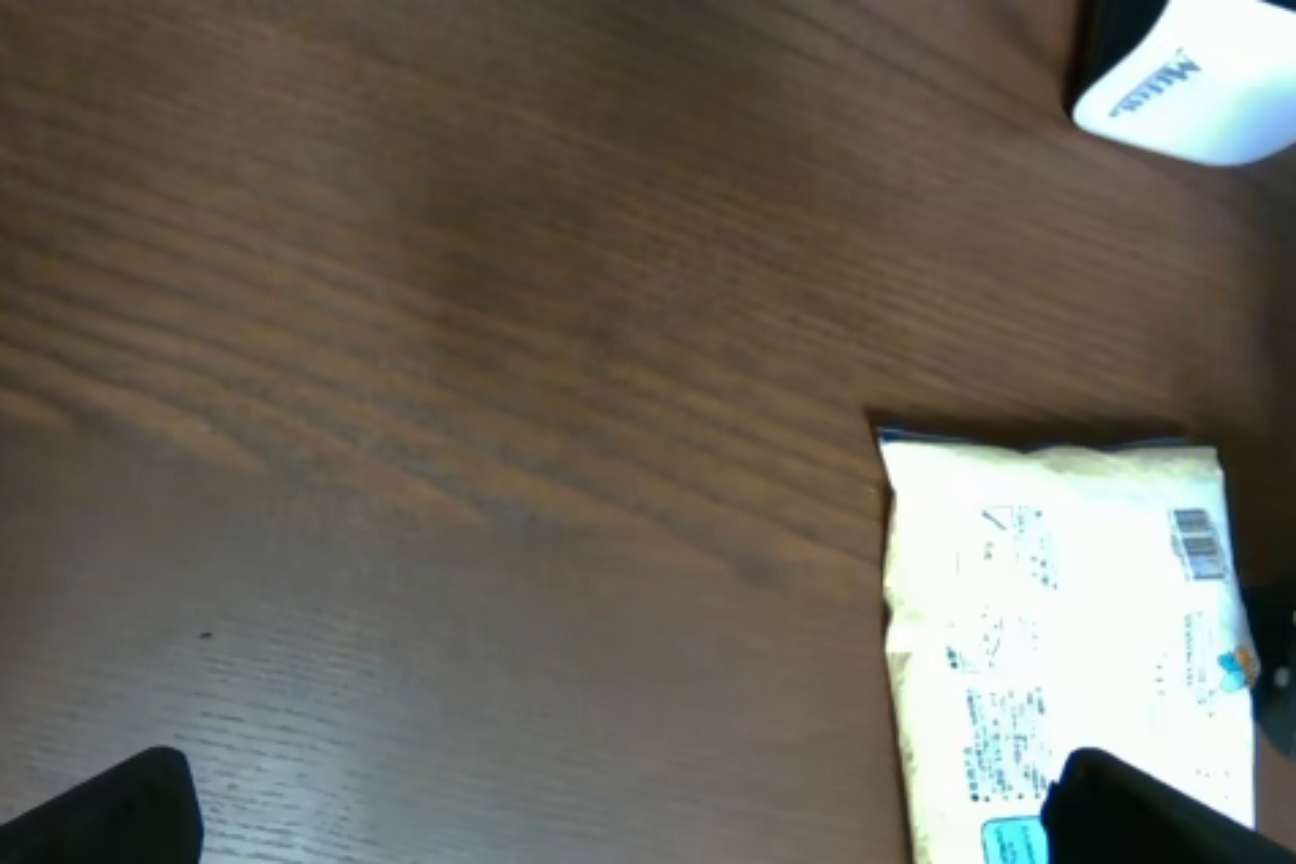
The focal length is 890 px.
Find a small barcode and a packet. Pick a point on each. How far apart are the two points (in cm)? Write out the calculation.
Small barcode: pixel (1196, 533), depth ≈ 29.7 cm
Packet: pixel (1071, 648), depth ≈ 30.0 cm
Difference across the image ≈ 5.7 cm
Depth difference = 30.0 - 29.7 = 0.3 cm
Distance = √(difference across the image² + depth difference²) = √(5.7² + 0.3²) = 5.7 cm
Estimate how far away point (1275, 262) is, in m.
0.363
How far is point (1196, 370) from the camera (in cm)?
35.5
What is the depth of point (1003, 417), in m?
0.336
